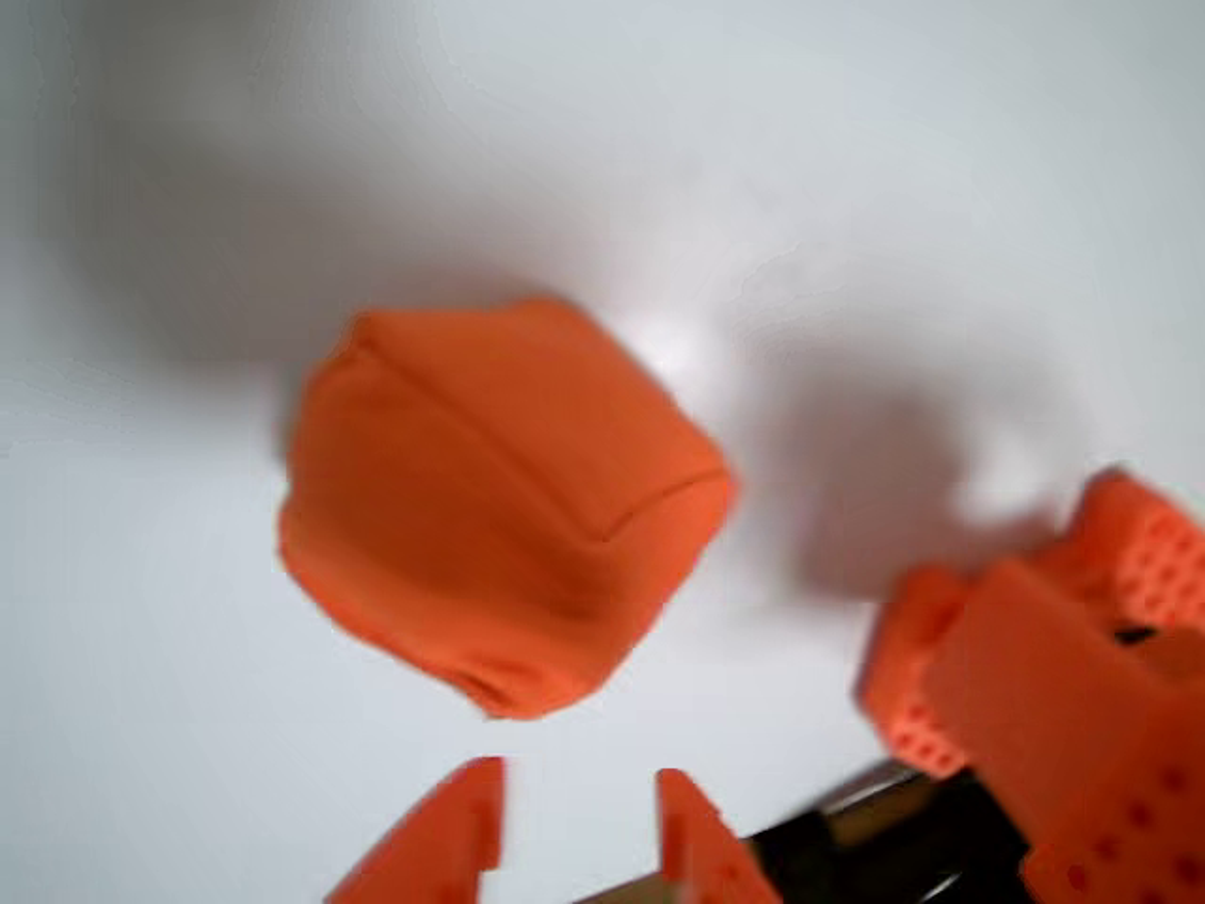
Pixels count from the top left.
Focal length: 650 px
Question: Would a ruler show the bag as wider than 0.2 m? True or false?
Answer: false

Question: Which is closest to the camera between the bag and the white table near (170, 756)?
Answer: the bag

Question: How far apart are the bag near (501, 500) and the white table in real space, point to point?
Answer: 0.161 m

